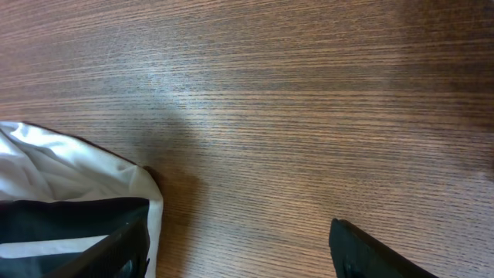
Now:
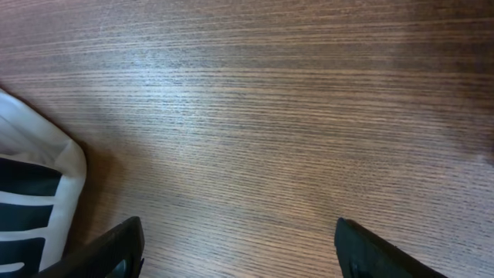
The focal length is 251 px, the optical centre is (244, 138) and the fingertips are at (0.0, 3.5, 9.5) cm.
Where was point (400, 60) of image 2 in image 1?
[397, 81]
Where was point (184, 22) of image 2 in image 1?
[186, 48]
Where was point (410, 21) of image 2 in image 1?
[403, 43]
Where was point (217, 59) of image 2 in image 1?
[219, 82]
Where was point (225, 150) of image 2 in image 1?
[228, 170]
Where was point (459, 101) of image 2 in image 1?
[456, 119]
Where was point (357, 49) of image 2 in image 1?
[354, 70]
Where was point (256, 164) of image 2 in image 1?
[260, 184]
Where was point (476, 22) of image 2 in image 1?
[468, 43]
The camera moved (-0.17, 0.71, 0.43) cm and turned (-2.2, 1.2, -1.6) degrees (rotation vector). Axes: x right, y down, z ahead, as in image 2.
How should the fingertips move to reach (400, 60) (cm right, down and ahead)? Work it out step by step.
In image 1: (397, 81)
Lens distortion: small
Corrected for the turn = (397, 81) rotated by (2.2, -1.2, 1.6) degrees = (393, 76)
Disparity in y = 76 - 60 = 16 px
Pixels from centre = 76 - 138 = -62 px
Depth = (focal length * move down - pixels from centre * move ahead) / disparity = (251 * 0.71 - (-62) * 0.43) / 16 = (178.21 - (-26.66)) / 16 = 204.87 / 16 = 12.8 cm
Right of the camera = (x - centre x) * depth / focal length = (400 - 244) * 12.8 / 251 = 8.0 cm
Down from the camera = (y - centre y) * depth / focal length = (60 - 138) * 12.8 / 251 = -4.0 cm
From the fingertips = (right, down, depth) - fingertips = (8.0, -4.0, 12.8) - (0.0, 3.5, 9.5) = (8.0, -7.5, 3.3) cm
Between the fingers? no
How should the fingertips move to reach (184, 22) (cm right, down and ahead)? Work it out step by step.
In image 1: (186, 48)
Lens distortion: small
Corrected for the turn = (186, 48) rotated by (2.2, -1.2, 1.6) degrees = (182, 35)
Disparity in y = 35 - 22 = 13 px
Pixels from centre = 35 - 138 = -103 px
Depth = (focal length * move down - pixels from centre * move ahead) / disparity = (251 * 0.71 - (-103) * 0.43) / 13 = (178.21 - (-44.29)) / 13 = 222.5 / 13 = 17.1 cm
Right of the camera = (x - centre x) * depth / focal length = (184 - 244) * 17.1 / 251 = -4.1 cm
Down from the camera = (y - centre y) * depth / focal length = (22 - 138) * 17.1 / 251 = -7.9 cm
From the fingertips = (right, down, depth) - fingertips = (-4.1, -7.9, 17.1) - (0.0, 3.5, 9.5) = (-4.1, -11.4, 7.6) cm
Between the fingers? no
